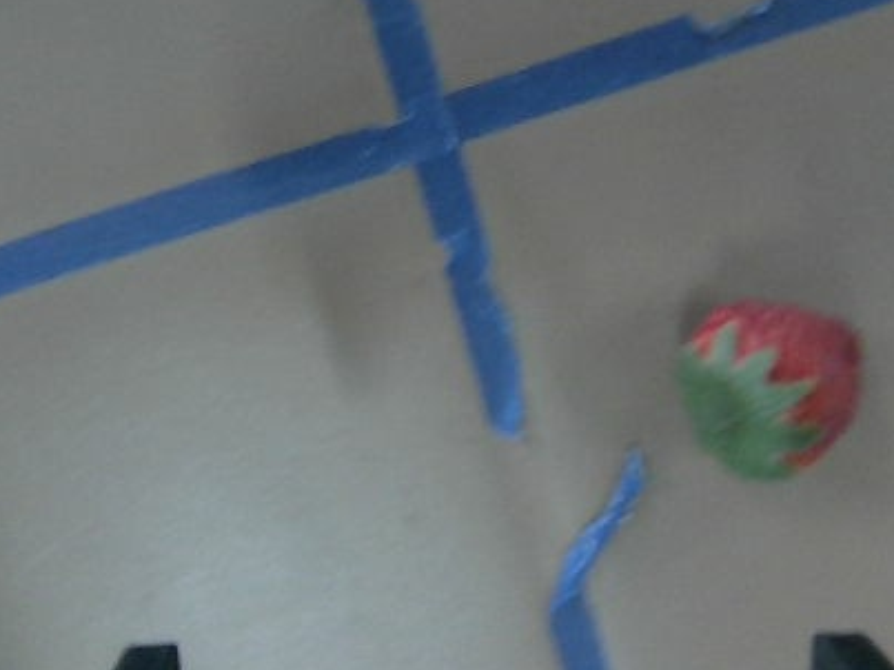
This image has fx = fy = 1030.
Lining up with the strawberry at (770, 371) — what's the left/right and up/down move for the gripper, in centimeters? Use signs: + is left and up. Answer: (-4.9, 4.2)
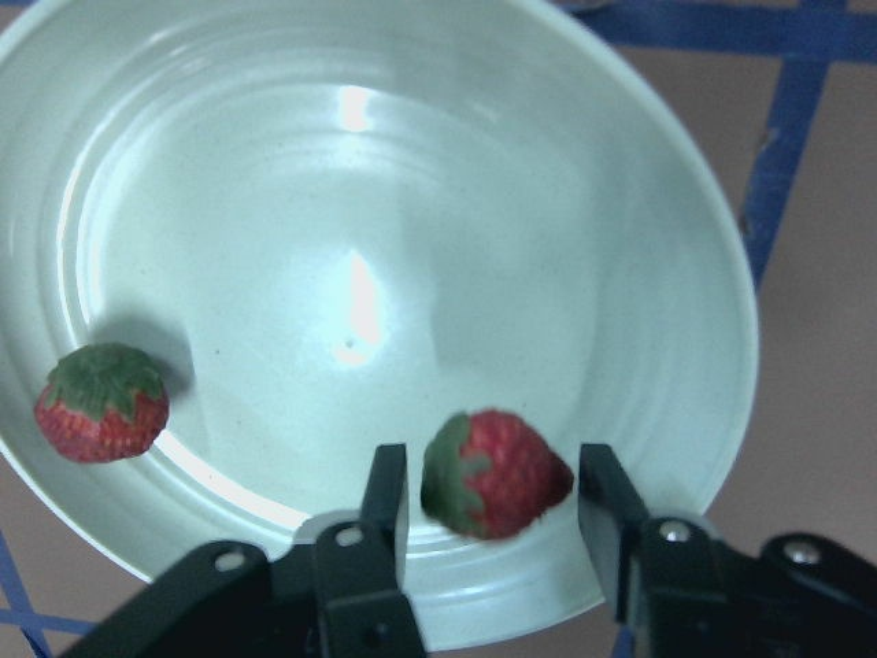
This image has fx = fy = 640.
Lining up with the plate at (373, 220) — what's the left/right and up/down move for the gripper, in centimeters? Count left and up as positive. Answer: (3.2, 6.3)
